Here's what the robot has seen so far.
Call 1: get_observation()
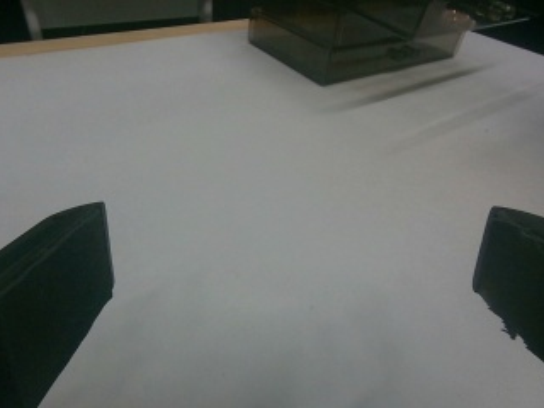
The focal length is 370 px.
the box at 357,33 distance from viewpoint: 0.348 m
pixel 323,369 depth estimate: 0.151 m
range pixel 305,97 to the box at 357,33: 0.081 m
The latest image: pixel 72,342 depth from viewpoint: 0.071 m
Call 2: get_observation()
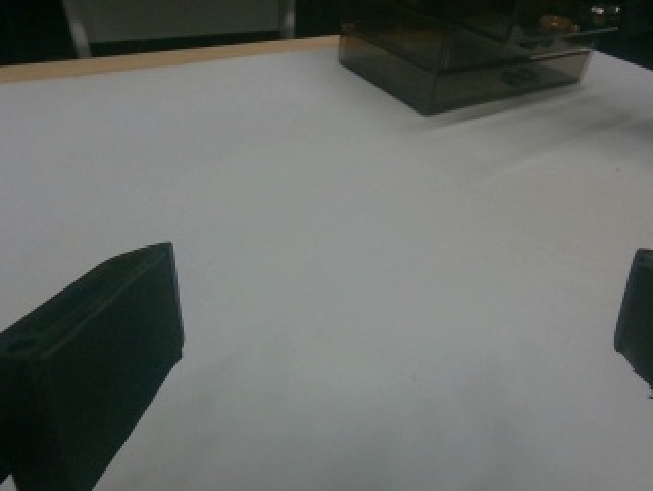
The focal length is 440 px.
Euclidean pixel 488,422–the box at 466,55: 0.291 m
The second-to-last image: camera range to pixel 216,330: 0.158 m
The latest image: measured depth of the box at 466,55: 0.347 m
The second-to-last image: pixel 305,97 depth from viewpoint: 0.341 m
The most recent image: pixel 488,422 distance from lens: 0.160 m
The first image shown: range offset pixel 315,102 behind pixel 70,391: 0.203 m
